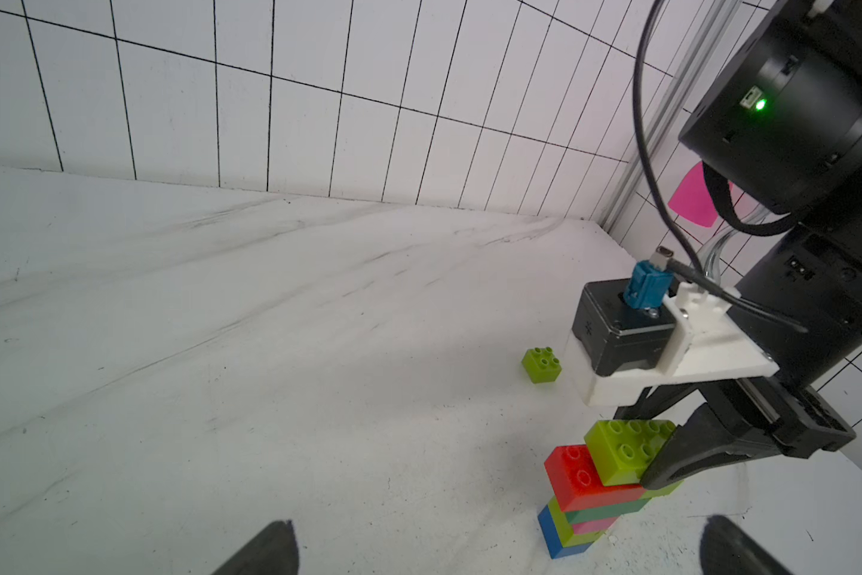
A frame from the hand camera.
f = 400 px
<question>What is the forward (approach-axis) distance from the jaw tips to the small lime square brick at pixel (542,365) in cm? Just the number.</question>
<answer>29.3</answer>
<question>What is the remaining forward travel for the fingers to reach the red block at pixel (570,467) in cm? Just the number.</question>
<answer>12.2</answer>
<question>What's the horizontal offset of the red block at pixel (570,467) from the tool tip in this view in cm?</question>
<answer>right by 5.2</answer>
<question>Is the small lime square brick at pixel (542,365) on the left or right of the gripper as seen in the photo?</question>
<answer>right</answer>
<question>Should the end effector go left or right so it's aligned with the lime rectangular brick at pixel (626,444)?</question>
<answer>right</answer>
